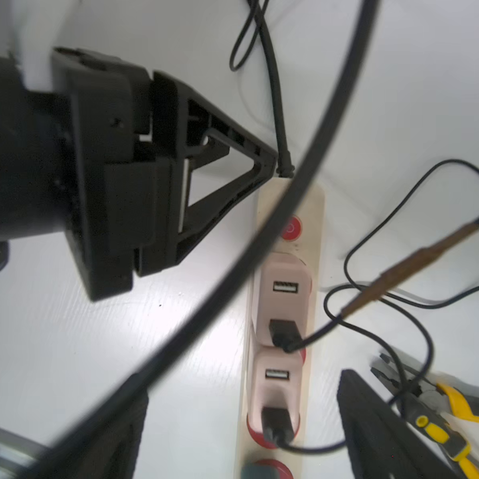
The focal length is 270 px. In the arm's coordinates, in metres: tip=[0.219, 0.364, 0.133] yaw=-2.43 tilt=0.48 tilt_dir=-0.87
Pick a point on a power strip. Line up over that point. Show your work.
Power strip: pixel (301, 236)
Where the gripper would land: (241, 304)
Offset right in the picture ≈ 0.042 m
Offset up in the picture ≈ 0.051 m
Picture right, in the arm's axes = (cos(yaw), sin(yaw)) = (cos(-2.43), sin(-2.43)) = (-0.757, -0.653)
Picture up, in the arm's axes = (-sin(yaw), cos(yaw)) = (0.653, -0.757)
Move = offset right × picture right + offset up × picture up = 0.042 × (-0.757, -0.653) + 0.051 × (0.653, -0.757) = (0.002, -0.066) m
New position = tip + move = (0.219, 0.364) + (0.002, -0.066) = (0.221, 0.298) m
Length of the move = √(0.002² + (-0.066)²) = 0.066 m
Already lined up (within 0.02 m)? 0.066 ≥ 0.02, so no
